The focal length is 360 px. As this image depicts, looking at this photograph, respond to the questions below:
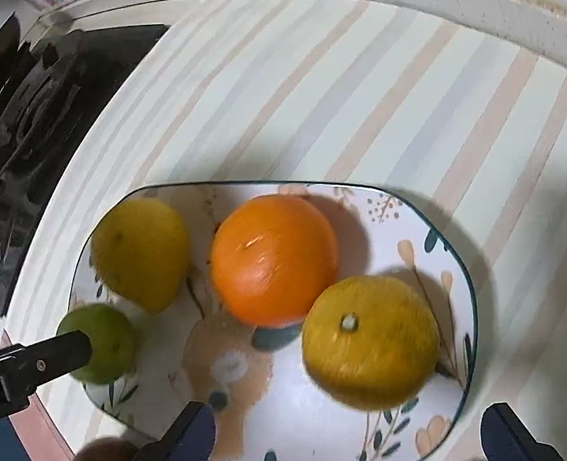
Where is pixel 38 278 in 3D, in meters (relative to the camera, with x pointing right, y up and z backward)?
(-0.269, -0.034, -0.328)

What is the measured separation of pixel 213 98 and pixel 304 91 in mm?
82

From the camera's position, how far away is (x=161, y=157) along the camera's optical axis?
29.0cm

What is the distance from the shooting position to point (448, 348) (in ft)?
0.473

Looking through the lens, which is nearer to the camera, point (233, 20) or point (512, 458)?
point (512, 458)

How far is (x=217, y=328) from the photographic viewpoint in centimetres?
21.0

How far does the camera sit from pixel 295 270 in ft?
0.503

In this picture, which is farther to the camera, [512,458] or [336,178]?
[336,178]

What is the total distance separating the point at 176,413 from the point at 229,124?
0.676ft

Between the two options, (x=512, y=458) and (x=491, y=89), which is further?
(x=491, y=89)

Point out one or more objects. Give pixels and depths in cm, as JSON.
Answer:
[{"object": "orange", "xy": [274, 259], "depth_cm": 15.4}, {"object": "green fruit", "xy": [112, 334], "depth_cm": 19.9}]

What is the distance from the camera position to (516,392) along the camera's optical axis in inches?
5.54

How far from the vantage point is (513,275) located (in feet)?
0.528

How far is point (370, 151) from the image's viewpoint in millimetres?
217

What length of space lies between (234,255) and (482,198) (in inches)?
5.38

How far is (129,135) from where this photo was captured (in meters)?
0.324

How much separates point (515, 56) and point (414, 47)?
0.074 metres

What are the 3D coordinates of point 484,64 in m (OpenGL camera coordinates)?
(0.131, 0.126, -0.209)
